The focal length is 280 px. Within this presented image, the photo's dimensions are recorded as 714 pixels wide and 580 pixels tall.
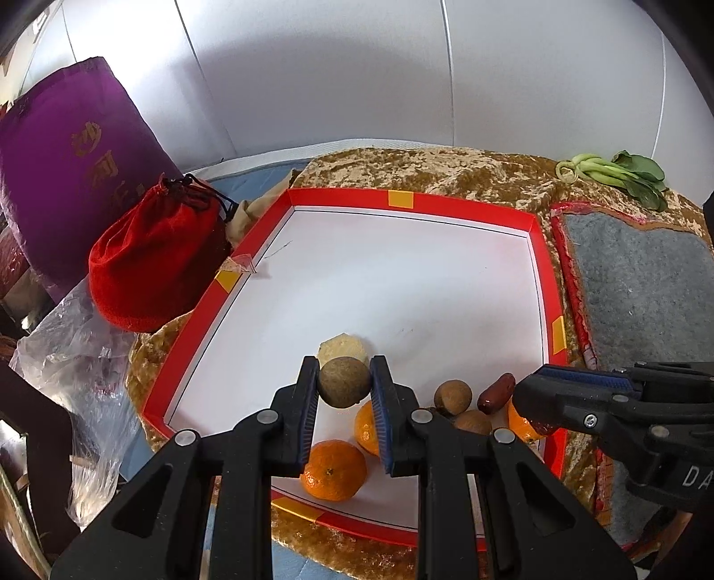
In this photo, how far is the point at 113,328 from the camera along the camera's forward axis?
21.8 centimetres

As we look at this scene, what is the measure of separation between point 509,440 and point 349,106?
429 millimetres

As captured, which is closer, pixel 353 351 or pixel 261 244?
pixel 353 351

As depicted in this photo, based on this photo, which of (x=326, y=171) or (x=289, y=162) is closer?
(x=326, y=171)

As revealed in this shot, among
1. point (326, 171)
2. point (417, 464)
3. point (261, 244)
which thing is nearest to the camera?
point (417, 464)

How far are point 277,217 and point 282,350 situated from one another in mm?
148

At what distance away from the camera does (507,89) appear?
0.247 meters

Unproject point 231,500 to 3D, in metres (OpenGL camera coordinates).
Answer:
(-0.025, -0.048, -0.045)

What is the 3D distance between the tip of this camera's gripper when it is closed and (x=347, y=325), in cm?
6.6

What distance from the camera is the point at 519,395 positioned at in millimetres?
90

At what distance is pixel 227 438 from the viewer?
0.227 feet

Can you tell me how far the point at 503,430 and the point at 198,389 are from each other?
197 mm

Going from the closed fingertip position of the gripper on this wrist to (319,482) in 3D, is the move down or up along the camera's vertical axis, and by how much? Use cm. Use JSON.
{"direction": "down", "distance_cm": 5.9}

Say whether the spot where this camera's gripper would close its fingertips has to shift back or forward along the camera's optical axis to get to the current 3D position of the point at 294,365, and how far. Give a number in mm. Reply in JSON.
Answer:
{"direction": "forward", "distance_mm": 51}

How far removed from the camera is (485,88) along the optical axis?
260mm

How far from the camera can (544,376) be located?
0.084 meters

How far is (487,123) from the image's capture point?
0.992 ft

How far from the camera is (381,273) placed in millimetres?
223

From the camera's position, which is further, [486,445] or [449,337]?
[449,337]

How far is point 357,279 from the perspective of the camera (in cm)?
22.2

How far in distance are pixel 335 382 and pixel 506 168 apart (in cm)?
33.8

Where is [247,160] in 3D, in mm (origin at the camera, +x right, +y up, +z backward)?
(-169, 231, -423)

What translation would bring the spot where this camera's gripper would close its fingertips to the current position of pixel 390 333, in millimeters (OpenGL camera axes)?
(33, 6, -56)

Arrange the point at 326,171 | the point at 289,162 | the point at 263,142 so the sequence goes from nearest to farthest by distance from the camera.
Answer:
the point at 326,171
the point at 289,162
the point at 263,142

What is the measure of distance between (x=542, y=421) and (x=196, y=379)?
0.219 m

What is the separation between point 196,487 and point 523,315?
0.218m

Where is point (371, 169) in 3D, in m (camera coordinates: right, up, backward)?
(0.034, 0.153, -0.319)
